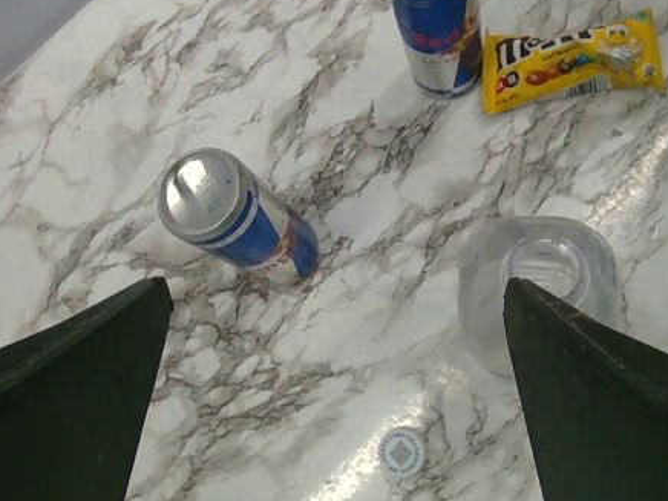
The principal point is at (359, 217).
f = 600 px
vector from the fingertips to the marble, camera axes (x right, y down, z forward), in centimeters? (-9.1, -16.7, 35.5)
Give the coordinates of the yellow snack packet relative to where the fingertips meet when the gripper is closed, in centimeters, camera axes x right, y down, z forward. (17.2, -12.2, 23.4)
